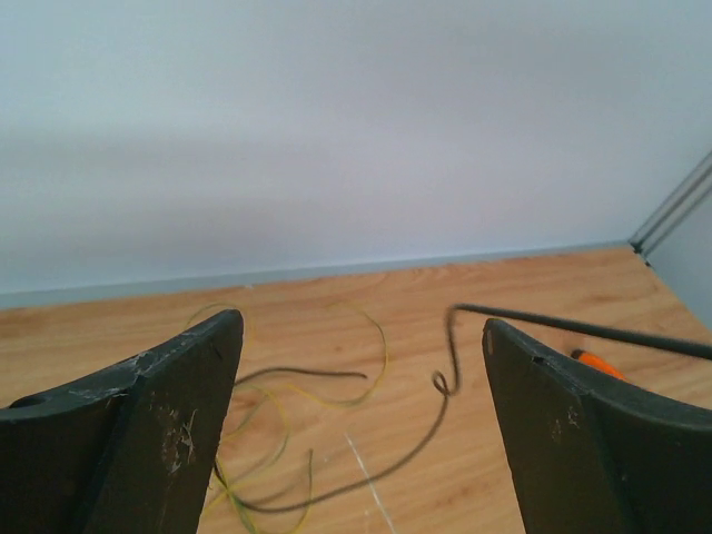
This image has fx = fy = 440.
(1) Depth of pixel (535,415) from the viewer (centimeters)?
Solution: About 10.4 centimeters.
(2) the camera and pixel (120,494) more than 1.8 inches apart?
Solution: Yes.
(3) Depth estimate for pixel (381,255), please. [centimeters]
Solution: About 56.6 centimeters.
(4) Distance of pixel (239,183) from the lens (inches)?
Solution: About 16.2 inches.
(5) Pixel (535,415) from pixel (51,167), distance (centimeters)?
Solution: About 39.1 centimeters.
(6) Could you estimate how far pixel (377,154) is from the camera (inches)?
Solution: About 17.3 inches.
